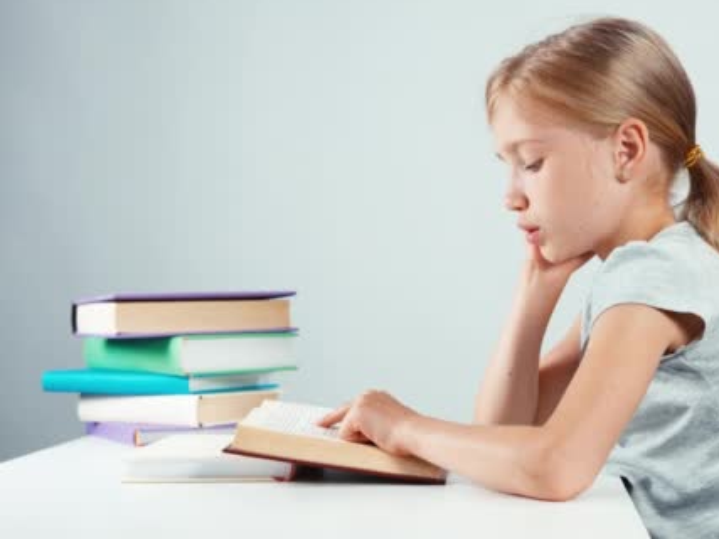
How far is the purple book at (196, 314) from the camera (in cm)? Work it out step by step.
Edges: (70, 317), (292, 312)
Actual size ≈ 21.2 cm
Size in the image = √((292 - 70)² + (317 - 312)²) = 222 px
Focal length ≈ 2020 px
Depth = focal length × actual size / size in the image = 2020 × 21.2 / 222 = 192.9 cm
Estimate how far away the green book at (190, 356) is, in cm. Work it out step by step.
Edges: (83, 357), (296, 352)
Actual size ≈ 20.6 cm
Size in the image = √((296 - 83)² + (357 - 352)²) = 213 px
Depth = focal length × actual size / size in the image = 2020 × 20.6 / 213 = 195.4 cm
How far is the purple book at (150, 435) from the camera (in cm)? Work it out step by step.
Edges: (84, 429), (232, 430)
Actual size ≈ 14.1 cm
Size in the image = √((232 - 84)² + (430 - 429)²) = 148 px
Depth = focal length × actual size / size in the image = 2020 × 14.1 / 148 = 192.4 cm
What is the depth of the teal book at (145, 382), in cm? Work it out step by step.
Edges: (40, 379), (277, 385)
Actual size ≈ 22.7 cm
Size in the image = √((277 - 40)² + (385 - 379)²) = 237 px
Depth = focal length × actual size / size in the image = 2020 × 22.7 / 237 = 193.5 cm
